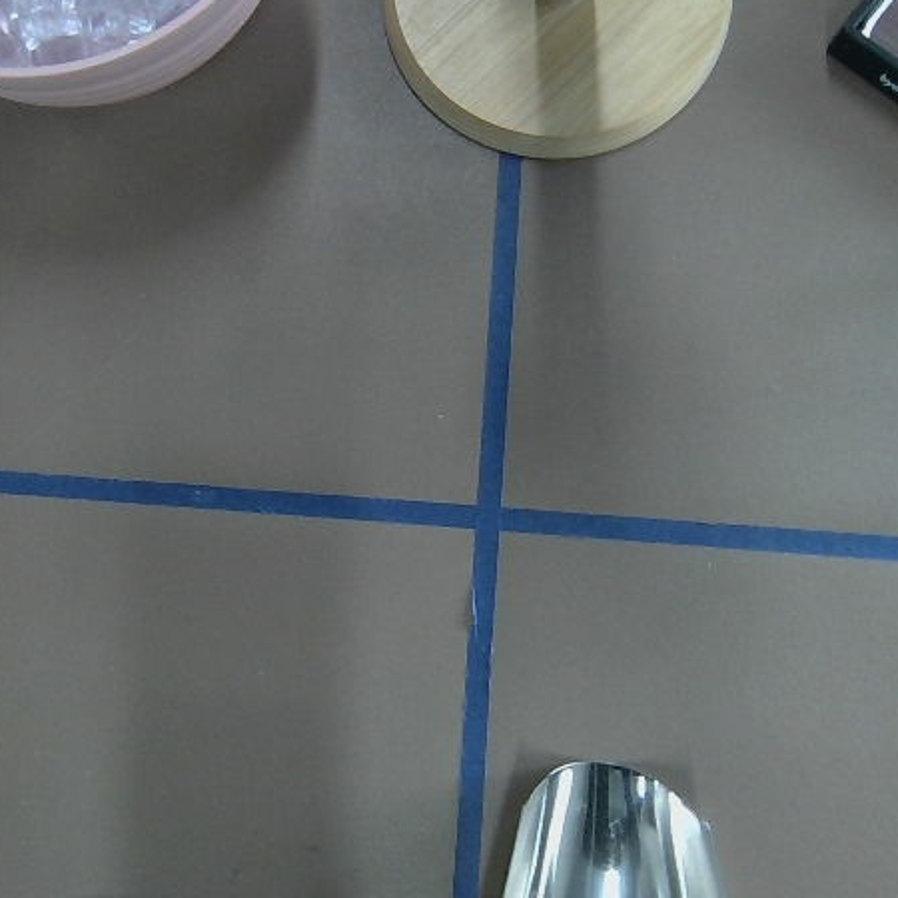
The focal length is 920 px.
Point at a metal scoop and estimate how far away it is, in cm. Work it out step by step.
Position in the image: (605, 833)
Edge pixels: (517, 830), (709, 830)
Apparent span = 709 - 517 = 192 px
Real span: about 7.4 cm
Distance from the camera = focal length * real span / apparent span = 920 * 7.4 / 192 = 35.5 cm
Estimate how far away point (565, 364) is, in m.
0.39
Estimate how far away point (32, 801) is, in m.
0.39
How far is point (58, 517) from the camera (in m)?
0.40
